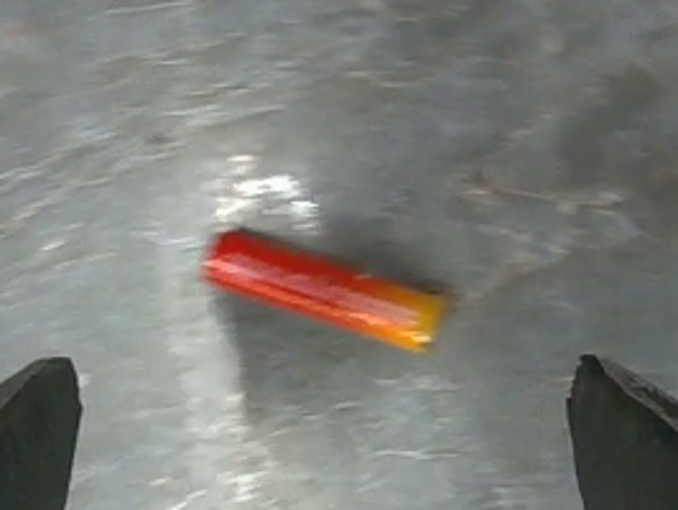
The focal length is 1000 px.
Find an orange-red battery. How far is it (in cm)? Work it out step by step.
Location: (256, 266)
Edge pixels: (209, 251), (436, 327)
Apparent span = sqrt((436 - 209)**2 + (327 - 251)**2) = 239 px
True span ~ 4.3 cm
Distance from the camera = focal length * true span / apparent span = 1000 * 4.3 / 239 = 18.0 cm
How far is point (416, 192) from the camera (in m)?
0.179
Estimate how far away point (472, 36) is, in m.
0.173
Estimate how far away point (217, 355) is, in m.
0.191
